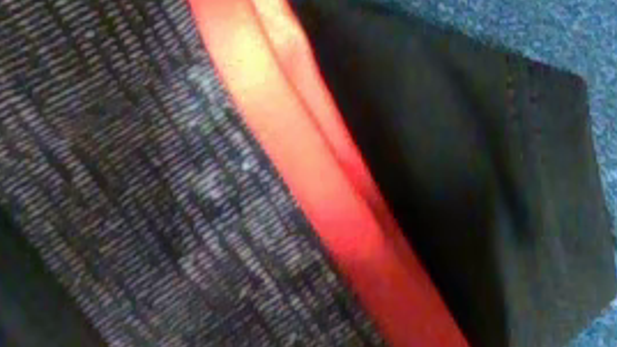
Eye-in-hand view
The camera sees the spot at pixel [185, 267] at a depth of 11 cm.
The scene depth at the spot at pixel [321, 12] is 12 cm.
The range from the camera to the spot at pixel [37, 65] is 10 cm.
The estimated depth of the spot at pixel [489, 343] from the camera is 12 cm.
